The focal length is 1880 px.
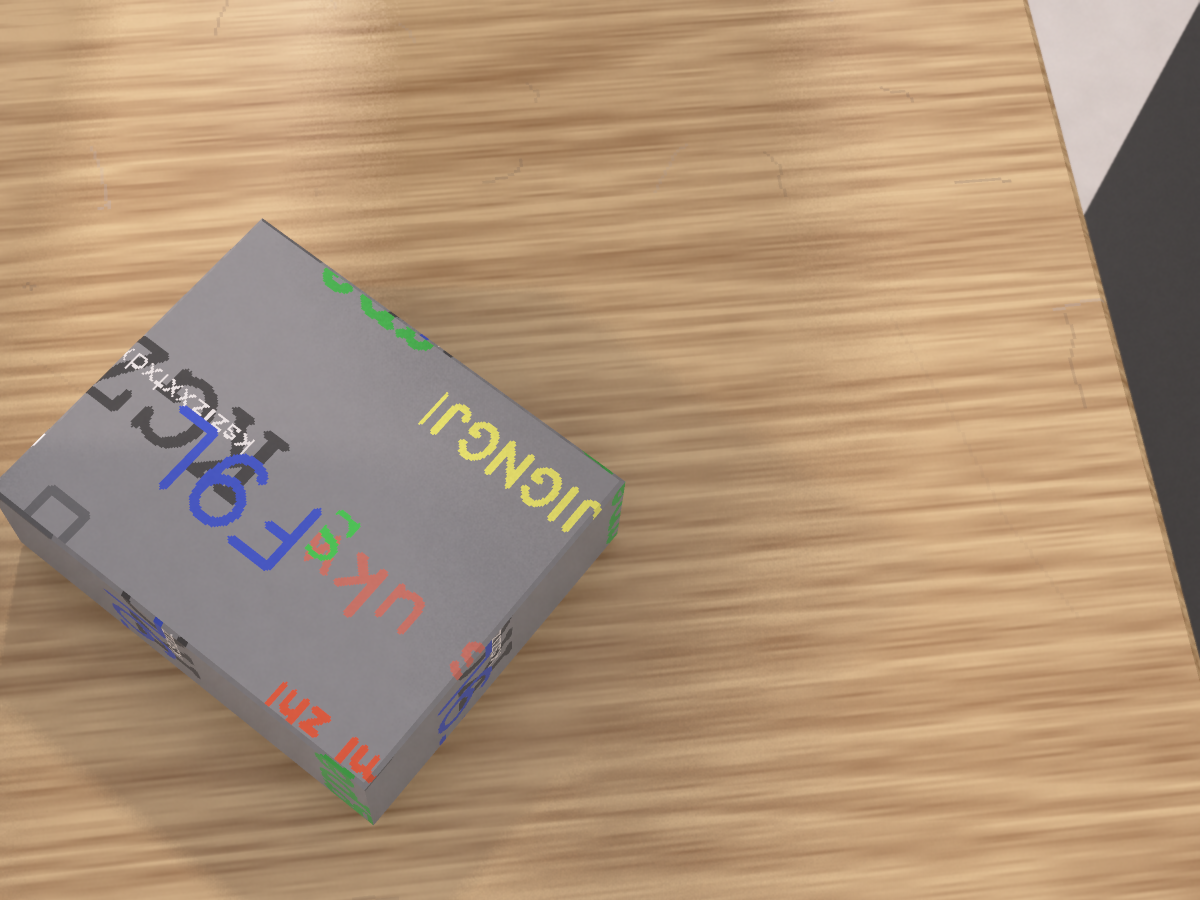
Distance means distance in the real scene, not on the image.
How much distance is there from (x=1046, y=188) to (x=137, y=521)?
0.668ft

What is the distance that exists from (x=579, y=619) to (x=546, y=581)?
24 millimetres

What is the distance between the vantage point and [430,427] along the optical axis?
1.129 ft

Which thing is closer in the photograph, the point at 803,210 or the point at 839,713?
the point at 839,713

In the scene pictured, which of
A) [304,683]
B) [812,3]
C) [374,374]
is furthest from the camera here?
[812,3]

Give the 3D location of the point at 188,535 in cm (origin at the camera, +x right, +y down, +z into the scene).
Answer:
(-7.3, 1.5, 33.3)

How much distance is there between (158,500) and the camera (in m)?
0.336

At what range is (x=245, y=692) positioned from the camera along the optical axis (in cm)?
32.2

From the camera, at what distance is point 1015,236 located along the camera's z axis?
0.399m

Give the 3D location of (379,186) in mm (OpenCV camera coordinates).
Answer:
(-46, -55, 397)

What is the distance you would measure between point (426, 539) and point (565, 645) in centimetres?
3.9

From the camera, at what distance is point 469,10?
0.416 meters

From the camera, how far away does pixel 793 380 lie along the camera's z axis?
0.383m

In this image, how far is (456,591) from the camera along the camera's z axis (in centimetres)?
33.1

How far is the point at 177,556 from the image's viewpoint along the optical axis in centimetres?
33.1

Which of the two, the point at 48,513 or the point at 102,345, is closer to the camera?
the point at 48,513

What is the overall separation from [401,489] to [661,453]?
2.36 inches
